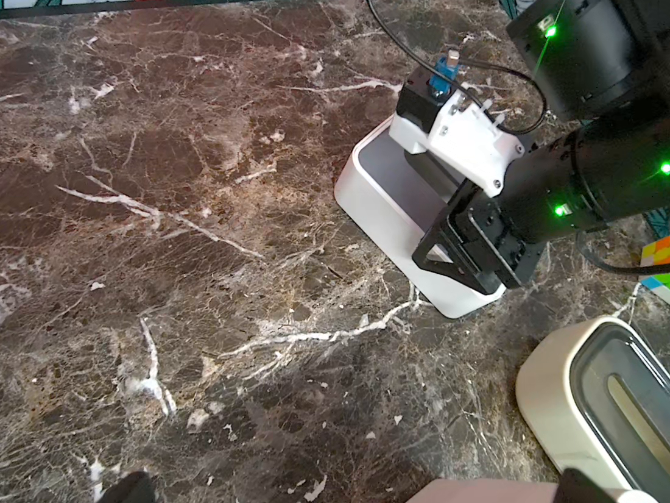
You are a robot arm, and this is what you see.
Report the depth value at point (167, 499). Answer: 278 millimeters
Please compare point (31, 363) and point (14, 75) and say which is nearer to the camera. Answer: point (31, 363)
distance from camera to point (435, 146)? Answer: 267 millimeters
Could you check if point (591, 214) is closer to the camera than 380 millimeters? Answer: yes
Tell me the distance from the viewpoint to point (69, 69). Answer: 377 millimeters
